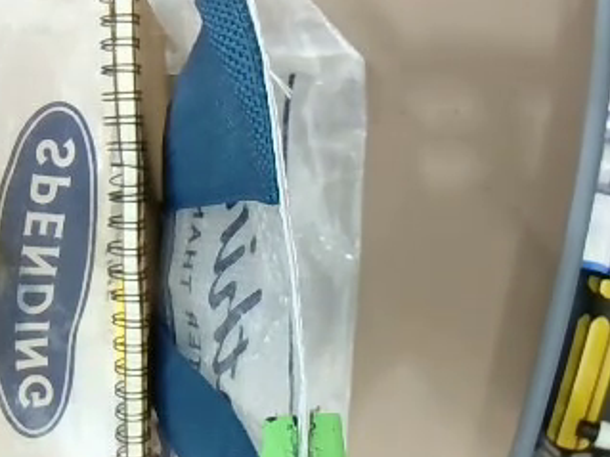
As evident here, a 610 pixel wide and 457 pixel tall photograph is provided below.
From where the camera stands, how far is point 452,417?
1.066 ft

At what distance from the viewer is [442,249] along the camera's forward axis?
1.081ft

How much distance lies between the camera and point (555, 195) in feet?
1.025

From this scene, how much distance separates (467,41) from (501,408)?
0.178m

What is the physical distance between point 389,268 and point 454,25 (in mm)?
125

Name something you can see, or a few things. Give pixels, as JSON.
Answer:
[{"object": "spiral notebook", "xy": [129, 222]}]

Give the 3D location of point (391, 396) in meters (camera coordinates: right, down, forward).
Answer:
(0.043, 0.083, 0.335)

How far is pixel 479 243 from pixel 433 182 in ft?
0.120

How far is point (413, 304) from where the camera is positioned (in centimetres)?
33.3

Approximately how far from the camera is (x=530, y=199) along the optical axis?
0.317 m

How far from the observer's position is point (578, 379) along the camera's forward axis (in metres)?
0.276

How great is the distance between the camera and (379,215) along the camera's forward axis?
1.116ft

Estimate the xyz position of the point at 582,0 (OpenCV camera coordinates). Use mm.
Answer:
(135, -113, 309)

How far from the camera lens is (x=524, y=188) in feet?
1.042

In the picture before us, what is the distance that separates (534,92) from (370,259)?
0.115m
